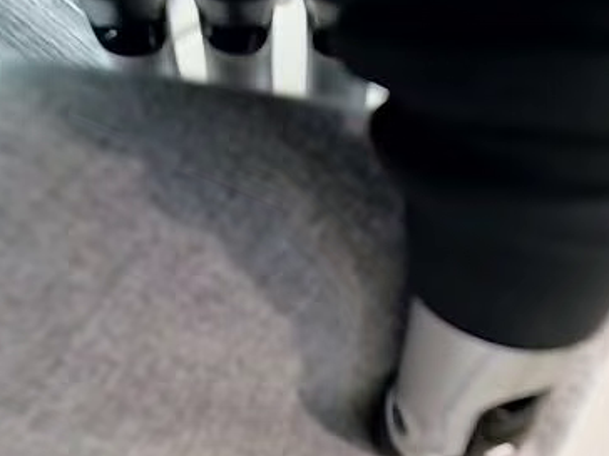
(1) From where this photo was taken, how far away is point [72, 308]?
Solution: 3.3 in
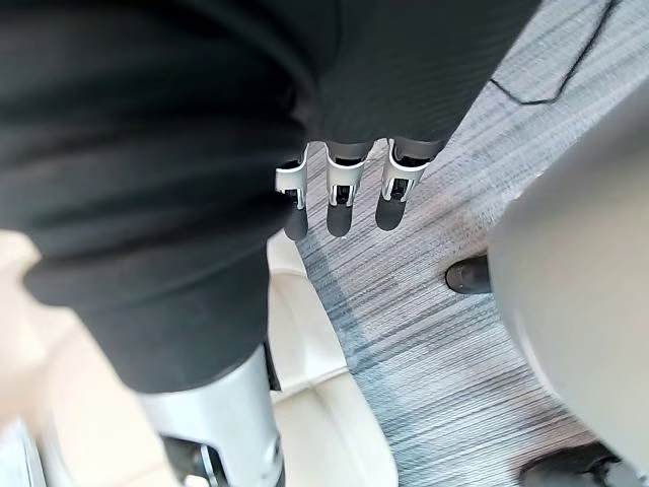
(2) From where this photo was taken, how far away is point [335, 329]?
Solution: 26.6 in
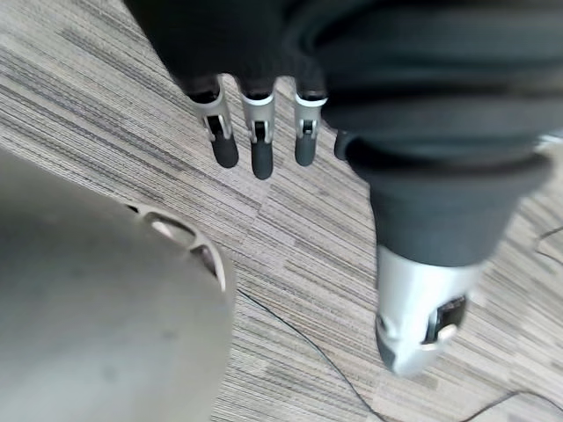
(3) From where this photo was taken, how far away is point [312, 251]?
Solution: 26.9 in
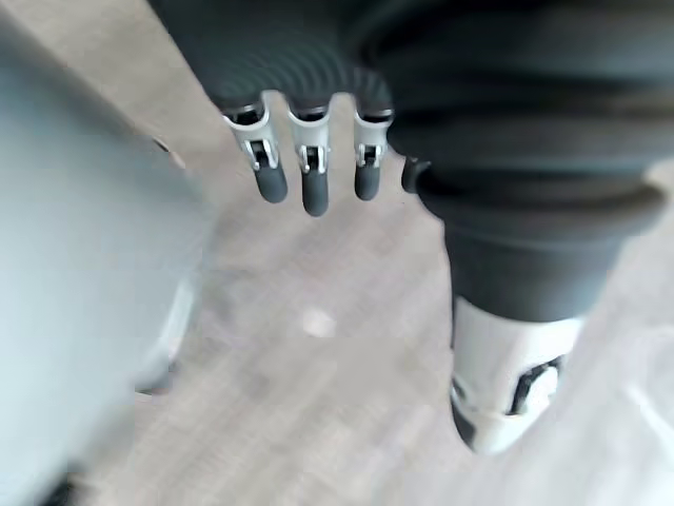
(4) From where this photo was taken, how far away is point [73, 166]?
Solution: 4.3 in
